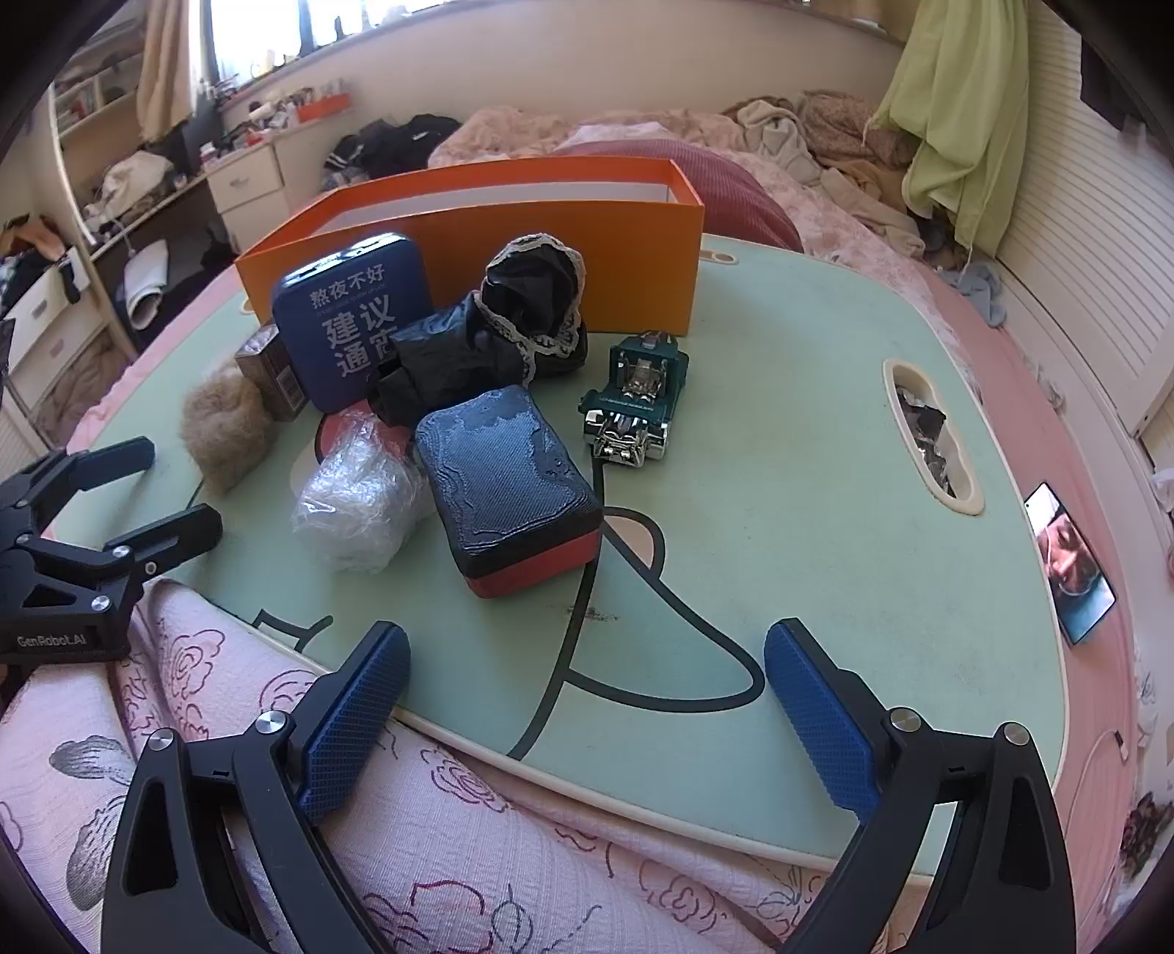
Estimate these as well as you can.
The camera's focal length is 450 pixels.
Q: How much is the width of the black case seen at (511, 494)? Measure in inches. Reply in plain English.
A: To grasp the black case seen at (511, 494), the gripper must open about 1.5 in.
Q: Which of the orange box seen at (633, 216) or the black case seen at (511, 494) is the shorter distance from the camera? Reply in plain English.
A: Comparing the orange box seen at (633, 216) and the black case seen at (511, 494), the smaller distance from the camera belongs to the black case.
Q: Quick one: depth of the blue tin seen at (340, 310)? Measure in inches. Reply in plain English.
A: The photo places the blue tin seen at (340, 310) at a depth of 5.8 in.
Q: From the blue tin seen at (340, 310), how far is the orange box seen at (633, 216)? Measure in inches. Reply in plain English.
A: The Euclidean distance from the blue tin seen at (340, 310) to the orange box seen at (633, 216) measures 4.7 in.
